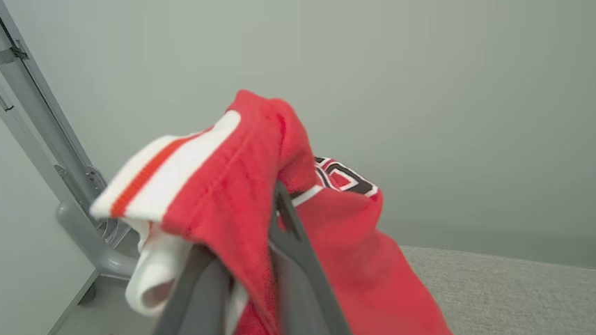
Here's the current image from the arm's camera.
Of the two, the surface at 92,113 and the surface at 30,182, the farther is the surface at 92,113.
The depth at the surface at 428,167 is 513 mm.
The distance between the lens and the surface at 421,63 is 429 mm.
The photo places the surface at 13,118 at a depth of 455 mm.
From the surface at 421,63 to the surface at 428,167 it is 155 mm.
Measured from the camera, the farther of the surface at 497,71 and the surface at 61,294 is the surface at 61,294.
